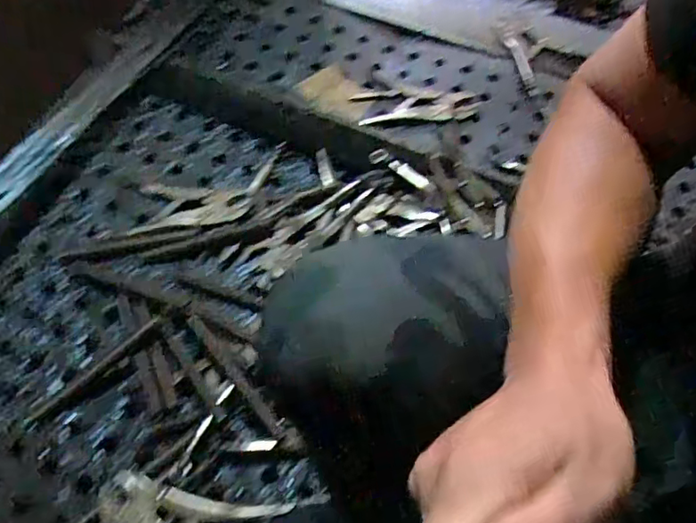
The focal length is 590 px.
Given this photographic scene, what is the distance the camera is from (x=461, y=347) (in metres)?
0.798

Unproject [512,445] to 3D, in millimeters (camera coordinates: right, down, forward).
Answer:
(66, 74, 233)

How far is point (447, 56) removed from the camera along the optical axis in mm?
1078

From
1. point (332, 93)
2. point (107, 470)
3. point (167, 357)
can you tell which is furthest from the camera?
point (332, 93)

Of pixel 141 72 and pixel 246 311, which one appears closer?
pixel 246 311

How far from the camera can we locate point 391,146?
931 mm

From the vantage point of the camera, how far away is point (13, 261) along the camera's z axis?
2.870 ft

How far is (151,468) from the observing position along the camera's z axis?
2.384 ft

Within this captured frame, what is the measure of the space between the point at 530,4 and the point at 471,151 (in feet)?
2.563

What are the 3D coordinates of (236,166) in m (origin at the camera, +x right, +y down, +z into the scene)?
(-0.179, -0.154, 0.956)

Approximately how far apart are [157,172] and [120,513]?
509 millimetres

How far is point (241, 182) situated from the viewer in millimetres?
940

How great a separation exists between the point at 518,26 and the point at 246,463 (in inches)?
36.06

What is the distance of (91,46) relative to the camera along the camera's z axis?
98.2cm

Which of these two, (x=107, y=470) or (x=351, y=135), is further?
(x=351, y=135)

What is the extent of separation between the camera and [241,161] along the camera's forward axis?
3.149 ft

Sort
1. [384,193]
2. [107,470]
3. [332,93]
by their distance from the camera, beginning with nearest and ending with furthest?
[107,470] → [384,193] → [332,93]

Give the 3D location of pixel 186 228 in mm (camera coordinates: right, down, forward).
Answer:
(-244, -50, 904)

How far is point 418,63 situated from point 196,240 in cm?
51.8

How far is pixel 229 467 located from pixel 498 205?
1.684 ft

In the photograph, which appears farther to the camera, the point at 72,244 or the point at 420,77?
the point at 420,77

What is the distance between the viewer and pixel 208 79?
1034 mm

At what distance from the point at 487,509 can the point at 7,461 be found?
0.720m
